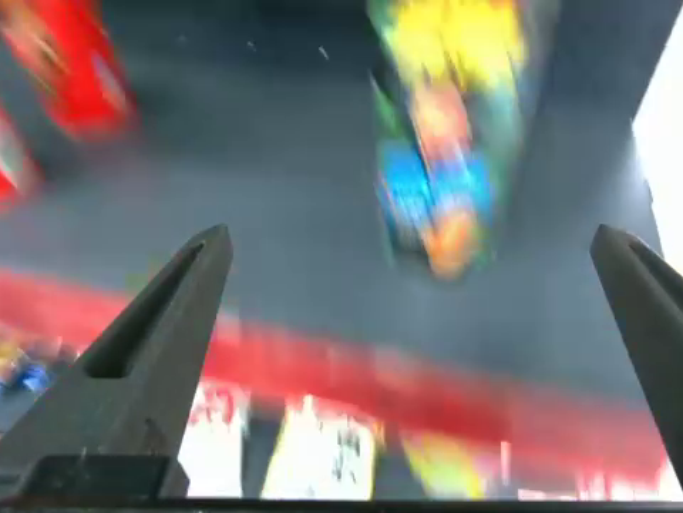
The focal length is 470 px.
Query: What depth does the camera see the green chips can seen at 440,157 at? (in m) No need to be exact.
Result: approx. 0.23 m
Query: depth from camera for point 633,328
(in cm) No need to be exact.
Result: approx. 10 cm
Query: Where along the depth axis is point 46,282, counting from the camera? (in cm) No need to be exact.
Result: approx. 30 cm
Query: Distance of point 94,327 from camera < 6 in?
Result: no
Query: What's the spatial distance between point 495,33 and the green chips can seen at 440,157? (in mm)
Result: approx. 62 mm
